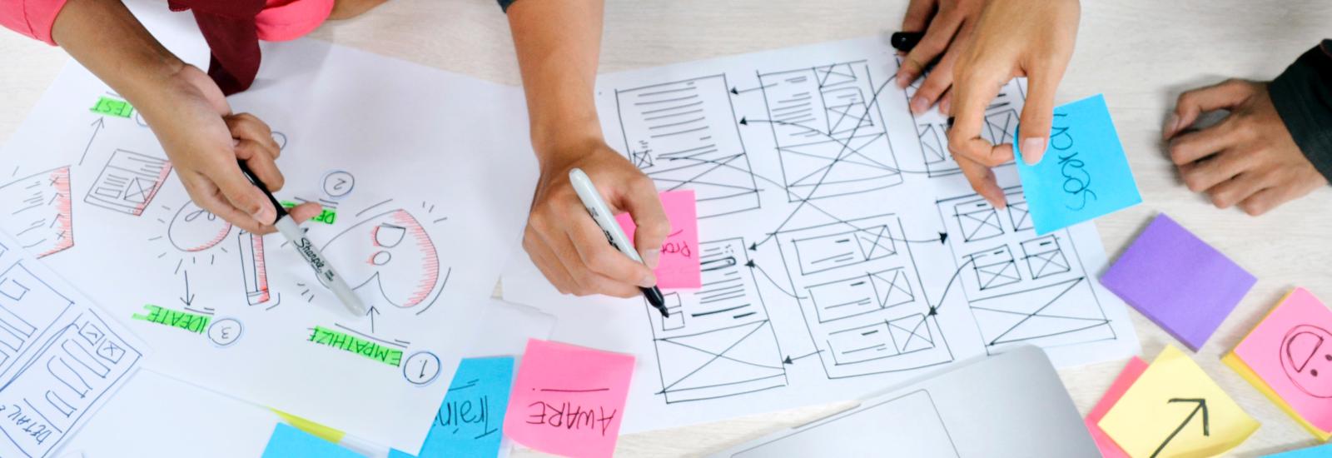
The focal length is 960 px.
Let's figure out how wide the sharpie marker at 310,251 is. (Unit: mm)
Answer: About 11 millimeters
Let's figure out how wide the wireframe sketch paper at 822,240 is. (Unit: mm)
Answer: About 252 millimeters
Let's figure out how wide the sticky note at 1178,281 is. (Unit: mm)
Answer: About 84 millimeters
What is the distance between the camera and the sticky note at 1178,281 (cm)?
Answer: About 65.0 centimeters
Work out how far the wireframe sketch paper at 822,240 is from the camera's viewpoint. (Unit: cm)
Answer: About 66.4 centimeters
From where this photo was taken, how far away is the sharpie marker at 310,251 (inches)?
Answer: About 25.1 inches
